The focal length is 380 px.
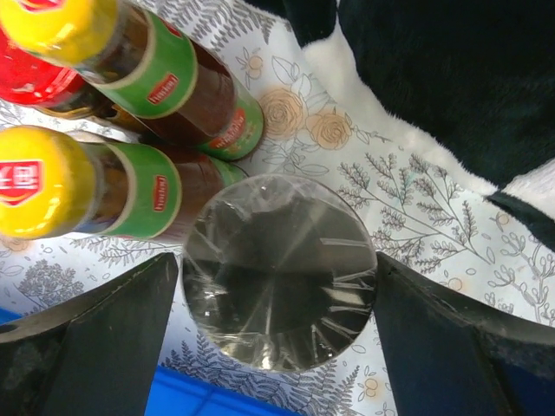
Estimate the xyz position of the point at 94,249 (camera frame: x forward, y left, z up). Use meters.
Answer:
(0.310, 0.153, -0.034)

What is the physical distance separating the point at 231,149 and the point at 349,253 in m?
0.139

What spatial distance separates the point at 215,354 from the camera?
292 millimetres

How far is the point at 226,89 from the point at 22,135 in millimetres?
107

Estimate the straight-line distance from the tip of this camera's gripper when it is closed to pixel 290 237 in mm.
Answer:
27

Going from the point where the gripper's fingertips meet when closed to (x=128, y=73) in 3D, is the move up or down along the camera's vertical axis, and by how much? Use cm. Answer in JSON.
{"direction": "up", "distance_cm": 6.7}

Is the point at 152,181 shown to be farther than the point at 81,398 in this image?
Yes

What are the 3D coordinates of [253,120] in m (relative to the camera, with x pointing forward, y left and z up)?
(0.244, 0.016, 0.057)

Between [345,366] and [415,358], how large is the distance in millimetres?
192

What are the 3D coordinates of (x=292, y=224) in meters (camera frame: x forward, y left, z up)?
(0.125, -0.005, -0.006)

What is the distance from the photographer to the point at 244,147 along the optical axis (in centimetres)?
25.4

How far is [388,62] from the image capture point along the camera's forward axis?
0.187m

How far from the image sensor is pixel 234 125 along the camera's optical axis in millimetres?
213

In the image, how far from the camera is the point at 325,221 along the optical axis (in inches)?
4.86

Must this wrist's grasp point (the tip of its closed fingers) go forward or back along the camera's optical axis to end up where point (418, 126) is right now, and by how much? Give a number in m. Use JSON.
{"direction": "forward", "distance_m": 0.049}

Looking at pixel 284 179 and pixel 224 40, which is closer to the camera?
pixel 284 179

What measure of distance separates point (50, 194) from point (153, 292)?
0.141 feet

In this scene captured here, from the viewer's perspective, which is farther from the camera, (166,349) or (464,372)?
(166,349)

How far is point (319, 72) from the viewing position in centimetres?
25.0

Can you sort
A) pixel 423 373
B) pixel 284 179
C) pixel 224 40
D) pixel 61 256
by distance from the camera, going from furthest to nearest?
1. pixel 61 256
2. pixel 224 40
3. pixel 284 179
4. pixel 423 373

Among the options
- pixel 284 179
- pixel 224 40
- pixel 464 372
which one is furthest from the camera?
pixel 224 40

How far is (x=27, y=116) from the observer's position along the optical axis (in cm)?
32.1

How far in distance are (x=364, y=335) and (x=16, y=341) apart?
0.247 metres

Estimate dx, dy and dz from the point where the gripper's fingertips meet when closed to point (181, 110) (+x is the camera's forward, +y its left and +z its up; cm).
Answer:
(1.6, 4.0, 6.3)

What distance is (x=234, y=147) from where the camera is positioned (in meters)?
0.238

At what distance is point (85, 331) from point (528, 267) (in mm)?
274

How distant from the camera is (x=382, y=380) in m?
0.270
